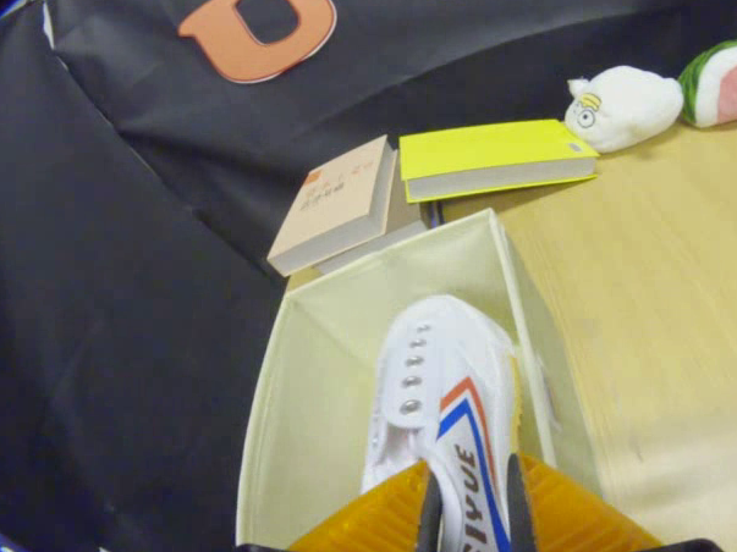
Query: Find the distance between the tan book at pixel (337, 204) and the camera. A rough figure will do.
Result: 55 cm
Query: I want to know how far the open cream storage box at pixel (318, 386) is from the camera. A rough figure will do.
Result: 32 cm
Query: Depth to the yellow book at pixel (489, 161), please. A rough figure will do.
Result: 48 cm
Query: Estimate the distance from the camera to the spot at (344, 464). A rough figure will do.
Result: 29 cm
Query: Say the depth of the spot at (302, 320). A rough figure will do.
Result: 34 cm
